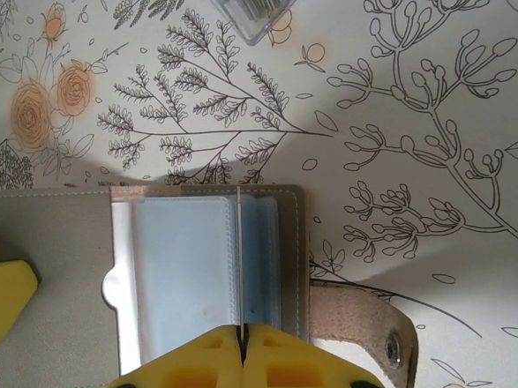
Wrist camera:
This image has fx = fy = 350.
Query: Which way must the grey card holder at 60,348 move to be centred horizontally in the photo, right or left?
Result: right
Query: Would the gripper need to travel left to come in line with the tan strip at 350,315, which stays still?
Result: no
